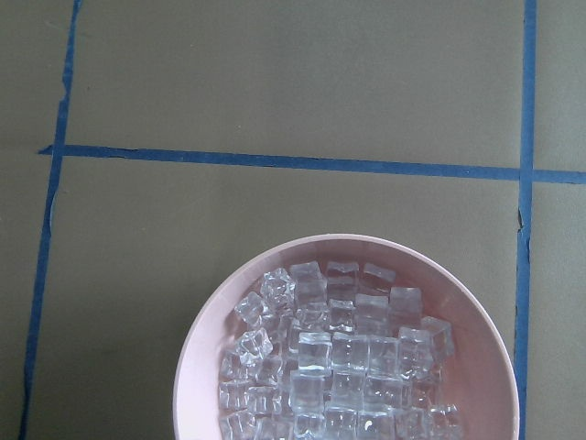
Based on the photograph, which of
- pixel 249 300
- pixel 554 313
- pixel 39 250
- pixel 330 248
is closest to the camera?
pixel 330 248

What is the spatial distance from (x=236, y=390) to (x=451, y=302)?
6.33 inches

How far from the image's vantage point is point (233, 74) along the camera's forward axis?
1.231 ft

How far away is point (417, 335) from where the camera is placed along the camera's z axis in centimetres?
28.8

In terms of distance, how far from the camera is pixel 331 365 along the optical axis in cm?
29.3

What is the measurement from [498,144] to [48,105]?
0.398 m

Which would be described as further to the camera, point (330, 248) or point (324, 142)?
point (324, 142)

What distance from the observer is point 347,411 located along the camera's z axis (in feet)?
0.953

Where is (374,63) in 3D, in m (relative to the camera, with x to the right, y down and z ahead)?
(0.070, -0.134, 0.366)

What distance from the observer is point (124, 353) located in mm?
360

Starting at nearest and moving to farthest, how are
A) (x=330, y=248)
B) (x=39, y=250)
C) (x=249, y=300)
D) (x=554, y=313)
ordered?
(x=330, y=248)
(x=249, y=300)
(x=554, y=313)
(x=39, y=250)

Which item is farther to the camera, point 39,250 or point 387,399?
point 39,250

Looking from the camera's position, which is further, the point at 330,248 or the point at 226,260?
the point at 226,260

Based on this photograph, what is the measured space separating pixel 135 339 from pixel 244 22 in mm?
294

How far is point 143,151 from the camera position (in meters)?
0.375

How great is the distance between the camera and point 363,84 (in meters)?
0.365

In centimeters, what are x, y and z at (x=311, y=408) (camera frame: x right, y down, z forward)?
(1.2, 13.1, 29.2)

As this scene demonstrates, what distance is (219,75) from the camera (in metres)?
0.376

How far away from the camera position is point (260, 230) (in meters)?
0.361

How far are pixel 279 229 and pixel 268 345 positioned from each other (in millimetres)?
100

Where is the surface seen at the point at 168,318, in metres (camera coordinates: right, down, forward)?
(-0.107, 0.085, 0.360)

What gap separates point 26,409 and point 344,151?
0.351 meters

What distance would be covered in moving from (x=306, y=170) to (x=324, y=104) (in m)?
0.059
